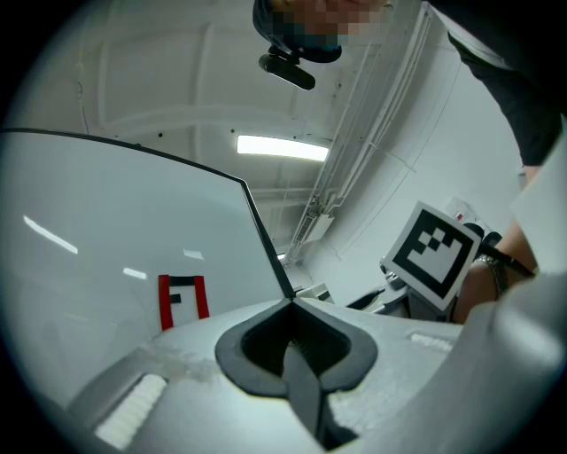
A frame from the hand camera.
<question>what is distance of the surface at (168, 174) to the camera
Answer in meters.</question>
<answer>0.2m</answer>
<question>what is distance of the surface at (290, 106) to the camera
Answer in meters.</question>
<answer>1.7m</answer>
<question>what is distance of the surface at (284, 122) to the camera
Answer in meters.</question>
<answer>1.9m</answer>
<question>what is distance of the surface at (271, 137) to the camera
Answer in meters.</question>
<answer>1.3m</answer>
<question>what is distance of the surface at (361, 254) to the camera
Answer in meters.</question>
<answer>2.8m</answer>
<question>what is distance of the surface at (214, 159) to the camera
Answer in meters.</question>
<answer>1.8m</answer>
